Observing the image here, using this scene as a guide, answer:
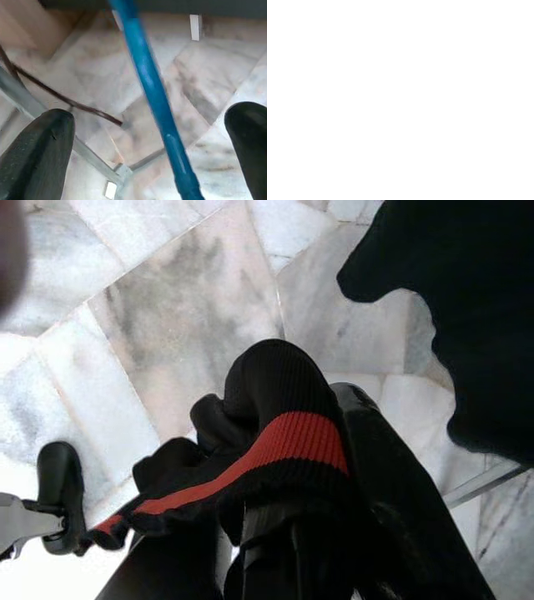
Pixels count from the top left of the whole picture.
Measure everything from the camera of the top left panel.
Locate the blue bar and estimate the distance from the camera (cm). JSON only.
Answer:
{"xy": [162, 132], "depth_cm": 10.4}

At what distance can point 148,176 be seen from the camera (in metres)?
0.823

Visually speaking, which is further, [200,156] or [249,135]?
[200,156]

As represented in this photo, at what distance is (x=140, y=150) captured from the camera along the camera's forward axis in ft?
2.883

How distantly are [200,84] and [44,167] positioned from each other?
0.932 m

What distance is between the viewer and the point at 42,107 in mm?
334

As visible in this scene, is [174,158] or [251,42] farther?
[251,42]

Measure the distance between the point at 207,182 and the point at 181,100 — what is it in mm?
323

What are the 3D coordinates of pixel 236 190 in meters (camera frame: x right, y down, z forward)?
(0.316, 0.278, 0.723)

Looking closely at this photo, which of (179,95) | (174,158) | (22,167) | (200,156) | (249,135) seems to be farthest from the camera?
(179,95)

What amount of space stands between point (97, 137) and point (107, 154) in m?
0.086

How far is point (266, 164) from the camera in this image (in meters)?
0.073

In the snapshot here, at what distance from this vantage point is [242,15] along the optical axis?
2.577ft

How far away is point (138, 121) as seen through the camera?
94.8 cm

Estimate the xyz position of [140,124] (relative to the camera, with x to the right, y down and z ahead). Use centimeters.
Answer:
(3.1, 9.7, 93.6)

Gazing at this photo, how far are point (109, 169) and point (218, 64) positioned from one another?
2.219 feet

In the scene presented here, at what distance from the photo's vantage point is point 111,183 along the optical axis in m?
0.523

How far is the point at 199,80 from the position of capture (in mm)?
961
